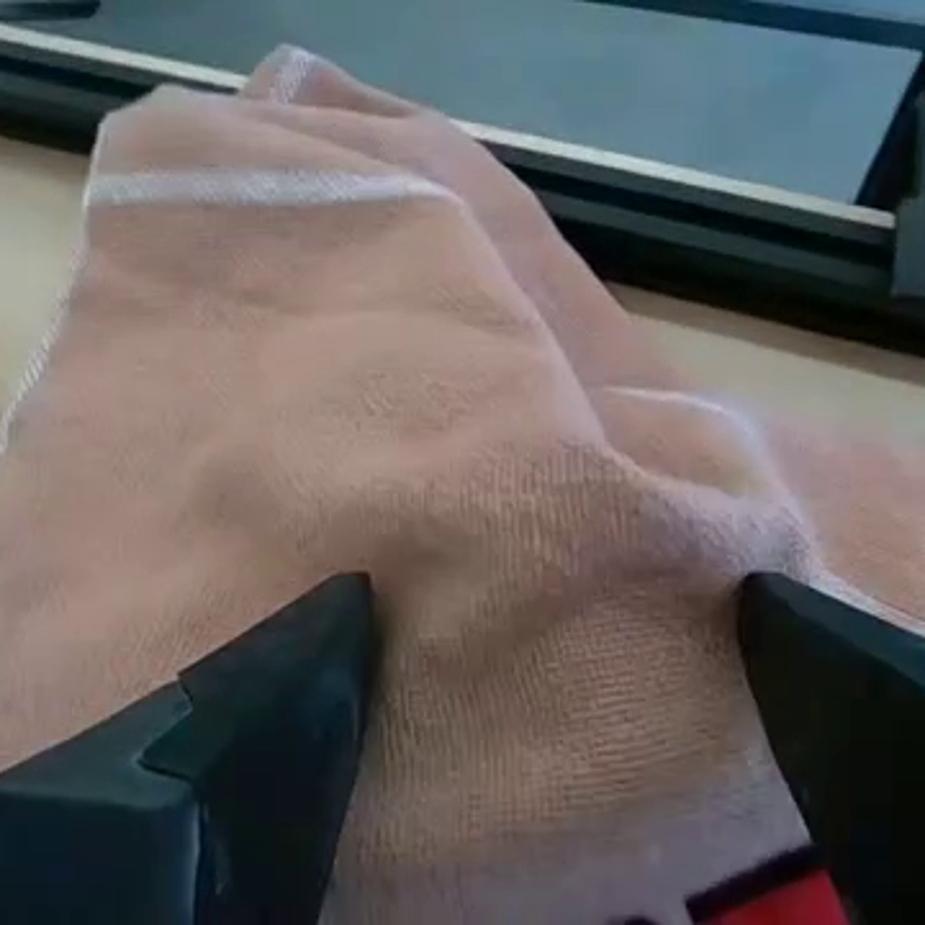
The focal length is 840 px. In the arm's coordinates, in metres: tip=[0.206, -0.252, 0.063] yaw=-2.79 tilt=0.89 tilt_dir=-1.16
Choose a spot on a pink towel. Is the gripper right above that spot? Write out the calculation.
Pink towel: at (427, 440)
Where the gripper would land: (568, 607)
Offset right in the picture ≈ -0.019 m
Offset up in the picture ≈ 0.024 m
Picture right, in the arm's axes = (cos(yaw), sin(yaw)) = (cos(-2.79), sin(-2.79)) = (-0.939, -0.344)
Picture up, in the arm's axes = (-sin(yaw), cos(yaw)) = (0.344, -0.939)
Move = offset right × picture right + offset up × picture up = -0.019 × (-0.939, -0.344) + 0.024 × (0.344, -0.939) = (0.026, -0.016) m
New position = tip + move = (0.206, -0.252) + (0.026, -0.016) = (0.232, -0.268) m
Length of the move = √(0.026² + (-0.016)²) = 0.031 m
Lined up (within 0.02 m)? 0.031 ≥ 0.02, so no
